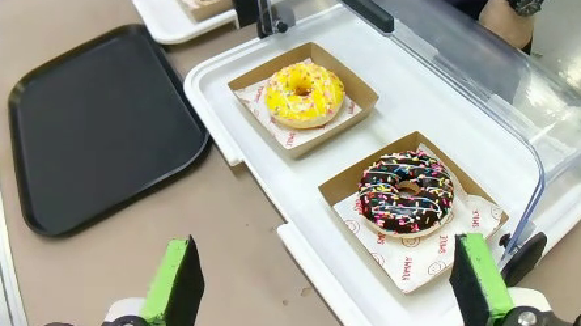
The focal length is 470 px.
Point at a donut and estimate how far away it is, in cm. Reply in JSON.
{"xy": [406, 191], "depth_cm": 44.6}
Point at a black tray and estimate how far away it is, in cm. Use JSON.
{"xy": [104, 123], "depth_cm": 57.2}
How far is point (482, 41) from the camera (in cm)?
39.5
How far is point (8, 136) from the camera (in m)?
0.555
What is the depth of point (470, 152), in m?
0.524
